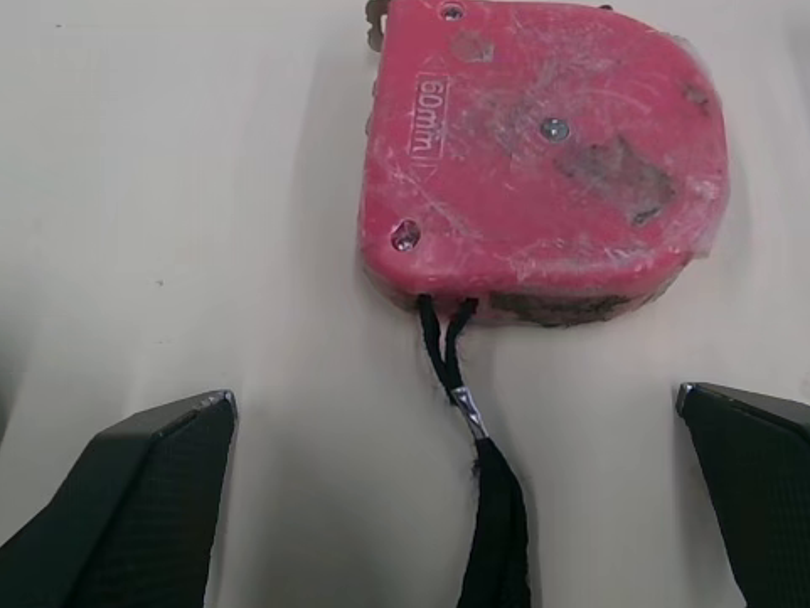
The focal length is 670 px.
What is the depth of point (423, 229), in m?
0.099
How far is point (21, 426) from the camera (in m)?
0.102
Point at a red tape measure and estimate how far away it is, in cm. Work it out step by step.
Position in the image: (543, 150)
Endpoints: (366, 155), (728, 170)
Size in pixels = √((728 − 366)² + (170 − 155)²) = 362 px
True size ≈ 5.7 cm
Distance from the camera = focal length × true size ÷ size in pixels = 670 × 5.7 ÷ 362 = 10.5 cm
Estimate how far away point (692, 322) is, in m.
0.110
